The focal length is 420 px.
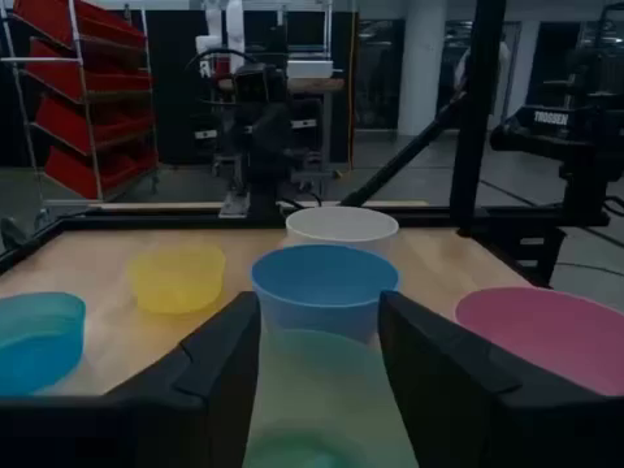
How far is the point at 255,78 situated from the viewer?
57.7 cm

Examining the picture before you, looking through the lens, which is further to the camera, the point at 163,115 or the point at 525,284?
the point at 163,115

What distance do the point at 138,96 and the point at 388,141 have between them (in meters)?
3.017

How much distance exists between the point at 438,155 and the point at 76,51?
4.094m

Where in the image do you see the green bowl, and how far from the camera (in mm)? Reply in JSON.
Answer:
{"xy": [315, 389], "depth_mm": 326}

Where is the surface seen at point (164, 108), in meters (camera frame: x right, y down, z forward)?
(-1.323, -1.122, 3.694)

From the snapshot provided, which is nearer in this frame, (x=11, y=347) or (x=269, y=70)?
(x=11, y=347)

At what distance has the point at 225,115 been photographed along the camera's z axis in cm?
56.9

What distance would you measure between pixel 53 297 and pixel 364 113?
506.1 cm

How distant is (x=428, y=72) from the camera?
506.7 cm

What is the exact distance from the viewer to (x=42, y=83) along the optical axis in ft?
8.690

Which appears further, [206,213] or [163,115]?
[163,115]

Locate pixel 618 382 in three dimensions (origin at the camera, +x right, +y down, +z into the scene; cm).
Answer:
(25.2, 12.3, 35.8)

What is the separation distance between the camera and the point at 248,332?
0.083 m

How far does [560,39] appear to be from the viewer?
16.172ft

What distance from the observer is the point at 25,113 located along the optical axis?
281.5cm

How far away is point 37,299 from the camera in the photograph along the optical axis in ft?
1.359

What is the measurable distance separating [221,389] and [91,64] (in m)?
3.210
